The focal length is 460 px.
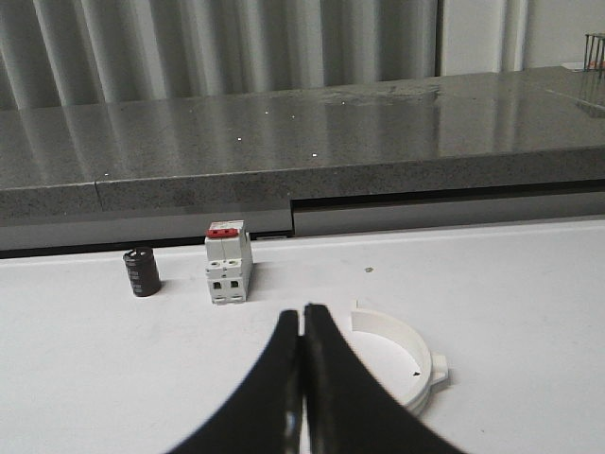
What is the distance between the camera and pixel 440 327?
416 mm

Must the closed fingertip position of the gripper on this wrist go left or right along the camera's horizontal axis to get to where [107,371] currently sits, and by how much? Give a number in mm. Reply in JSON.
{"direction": "left", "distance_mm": 167}

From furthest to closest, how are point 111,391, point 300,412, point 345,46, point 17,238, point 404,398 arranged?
point 345,46
point 17,238
point 111,391
point 404,398
point 300,412

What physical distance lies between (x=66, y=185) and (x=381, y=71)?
0.731m

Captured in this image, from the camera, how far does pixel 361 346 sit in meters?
0.402

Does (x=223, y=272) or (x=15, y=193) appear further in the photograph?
(x=15, y=193)

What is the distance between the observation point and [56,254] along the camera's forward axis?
617 millimetres

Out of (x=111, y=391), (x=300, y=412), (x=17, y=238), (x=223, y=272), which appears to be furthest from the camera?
(x=17, y=238)

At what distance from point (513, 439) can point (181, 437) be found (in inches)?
8.86

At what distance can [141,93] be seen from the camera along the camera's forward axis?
1.115m

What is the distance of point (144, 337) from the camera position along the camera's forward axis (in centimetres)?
43.9

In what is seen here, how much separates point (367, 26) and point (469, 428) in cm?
88.7

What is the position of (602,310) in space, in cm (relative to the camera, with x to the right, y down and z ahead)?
(27.0, 8.4, 41.9)

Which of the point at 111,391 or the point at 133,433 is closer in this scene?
the point at 133,433

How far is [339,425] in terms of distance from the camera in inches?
2.66

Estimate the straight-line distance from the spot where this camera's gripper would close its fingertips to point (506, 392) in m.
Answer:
0.287

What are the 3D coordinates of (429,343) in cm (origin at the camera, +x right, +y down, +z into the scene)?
(11.1, 10.9, 39.8)

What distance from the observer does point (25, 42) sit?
1060 mm

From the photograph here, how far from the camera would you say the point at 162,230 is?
0.594m

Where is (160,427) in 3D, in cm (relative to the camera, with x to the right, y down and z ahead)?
(-10.1, 15.3, 34.1)

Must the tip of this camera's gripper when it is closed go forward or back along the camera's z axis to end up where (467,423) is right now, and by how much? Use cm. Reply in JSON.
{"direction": "forward", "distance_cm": 20.4}

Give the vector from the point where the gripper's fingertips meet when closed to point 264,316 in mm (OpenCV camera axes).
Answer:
(-37, 66, 336)

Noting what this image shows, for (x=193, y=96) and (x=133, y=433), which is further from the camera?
(x=193, y=96)

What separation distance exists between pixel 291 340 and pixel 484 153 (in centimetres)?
50.9

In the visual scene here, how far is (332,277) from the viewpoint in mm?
505

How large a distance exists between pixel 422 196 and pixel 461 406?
30.6cm

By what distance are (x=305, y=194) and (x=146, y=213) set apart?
19.9cm
